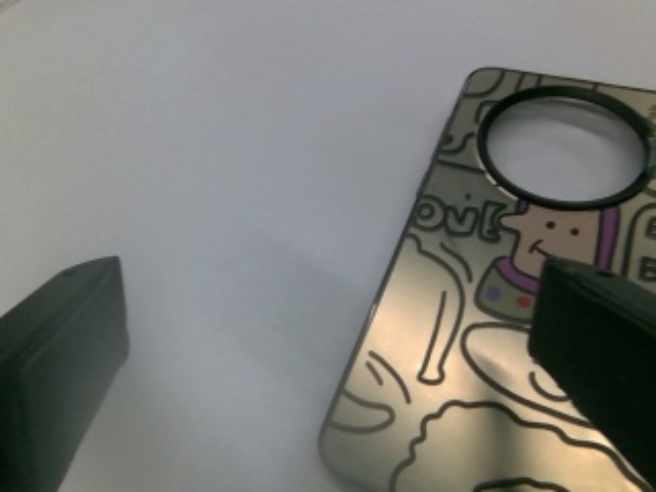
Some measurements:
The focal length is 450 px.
The estimated depth of the spot at pixel <27, 214> from the camera is 19 centimetres.
The estimated depth of the spot at pixel <320, 44> from the camera is 22 centimetres.
The estimated depth of the spot at pixel <597, 74> from the camera is 19 centimetres.
